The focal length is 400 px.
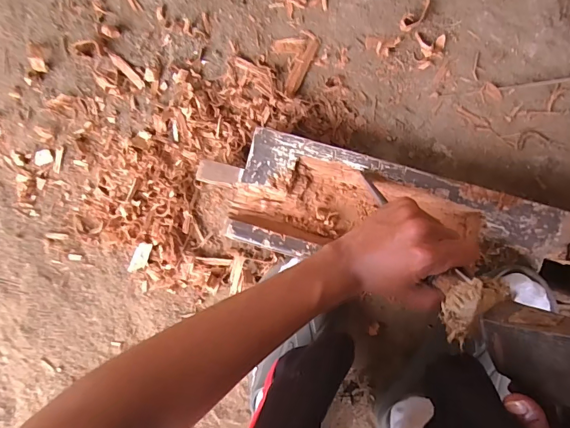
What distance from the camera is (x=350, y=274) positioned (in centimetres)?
36.1

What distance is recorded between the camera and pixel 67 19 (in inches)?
21.04

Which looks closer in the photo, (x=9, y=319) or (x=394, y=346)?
(x=394, y=346)

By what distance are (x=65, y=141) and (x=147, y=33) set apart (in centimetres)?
17.8

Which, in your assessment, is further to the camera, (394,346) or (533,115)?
(394,346)

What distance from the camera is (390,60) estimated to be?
18.65 inches

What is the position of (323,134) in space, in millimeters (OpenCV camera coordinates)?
(50, -101, 503)

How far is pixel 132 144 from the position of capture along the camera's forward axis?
0.531 meters

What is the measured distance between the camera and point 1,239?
1.901 feet

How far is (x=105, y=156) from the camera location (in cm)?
54.5

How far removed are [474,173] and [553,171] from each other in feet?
0.308

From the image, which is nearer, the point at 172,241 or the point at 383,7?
the point at 383,7

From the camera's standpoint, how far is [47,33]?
0.541 meters

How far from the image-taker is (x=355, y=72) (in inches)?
19.08

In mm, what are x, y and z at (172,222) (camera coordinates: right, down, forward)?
(-143, 11, 531)

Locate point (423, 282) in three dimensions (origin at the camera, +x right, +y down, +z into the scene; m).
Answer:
(0.122, 0.060, 0.339)

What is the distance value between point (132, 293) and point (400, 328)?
0.361 metres

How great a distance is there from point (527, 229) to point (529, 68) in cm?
19.3

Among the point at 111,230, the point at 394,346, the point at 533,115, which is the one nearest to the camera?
the point at 533,115

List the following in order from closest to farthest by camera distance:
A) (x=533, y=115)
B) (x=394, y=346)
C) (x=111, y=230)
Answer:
1. (x=533, y=115)
2. (x=394, y=346)
3. (x=111, y=230)

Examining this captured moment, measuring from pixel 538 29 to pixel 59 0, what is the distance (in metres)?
0.589

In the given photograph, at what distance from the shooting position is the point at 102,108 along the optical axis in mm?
543

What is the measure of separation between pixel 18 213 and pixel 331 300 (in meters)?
0.454
